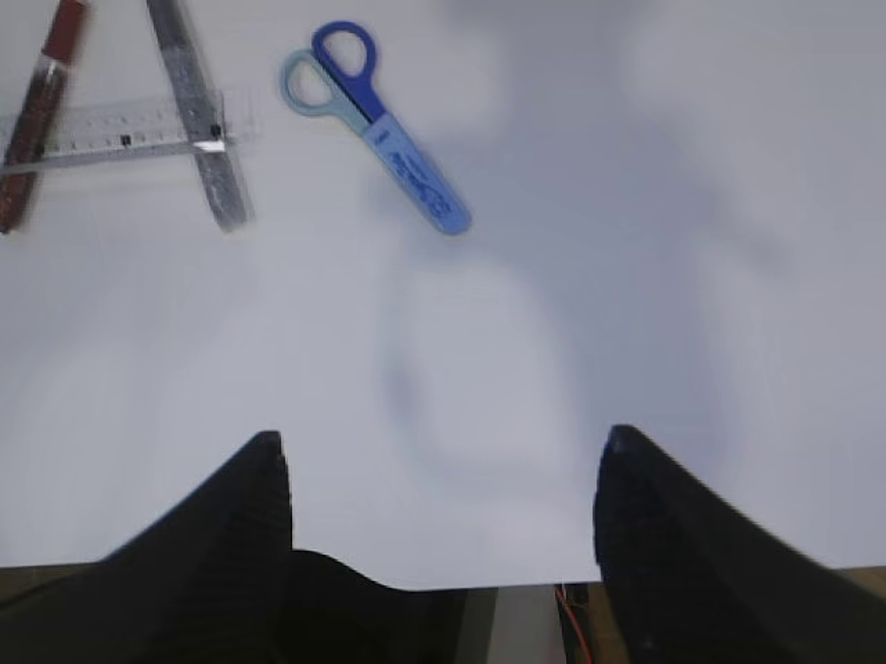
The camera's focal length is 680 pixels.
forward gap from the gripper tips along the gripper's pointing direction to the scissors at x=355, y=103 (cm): 25.5
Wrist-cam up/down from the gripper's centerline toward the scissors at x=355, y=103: up
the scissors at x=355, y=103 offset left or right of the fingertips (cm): left by 3.7
